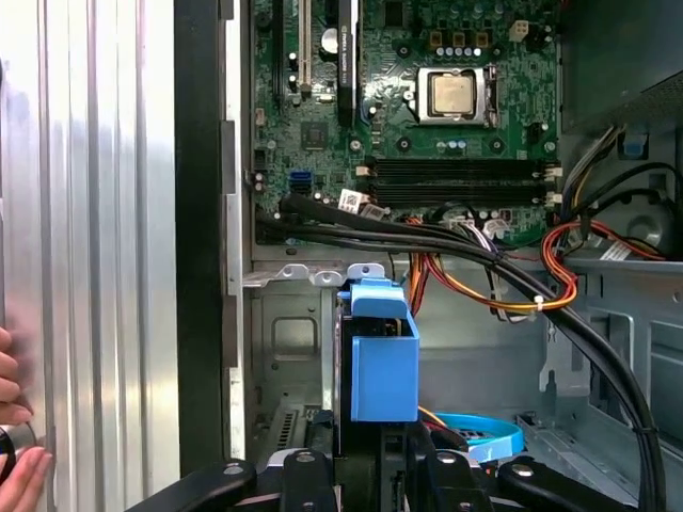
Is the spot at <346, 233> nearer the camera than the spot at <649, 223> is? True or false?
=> True
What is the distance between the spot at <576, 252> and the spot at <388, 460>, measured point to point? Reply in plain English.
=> It's about 27.0 centimetres.
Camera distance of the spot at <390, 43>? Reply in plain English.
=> It's about 33.5 centimetres away.
